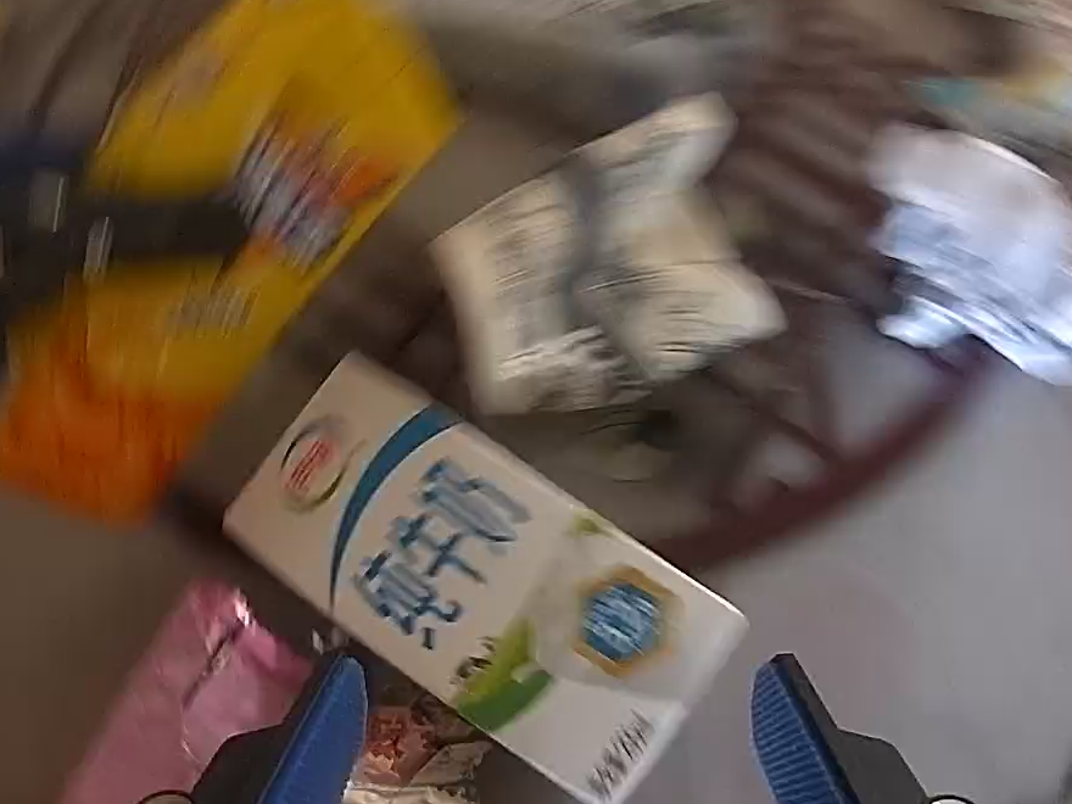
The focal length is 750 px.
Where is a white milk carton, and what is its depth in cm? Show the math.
Pixel: (469, 571)
Edge pixels: (412, 677), (549, 482)
Size in pixels = √((549 − 412)² + (677 − 482)²) = 238 px
Real size ≈ 5.0 cm
Depth = focal length × real size / size in pixels = 750 × 5.0 / 238 = 15.8 cm
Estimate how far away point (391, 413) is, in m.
0.166
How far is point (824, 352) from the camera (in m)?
0.209
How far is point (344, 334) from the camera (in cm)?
21.5
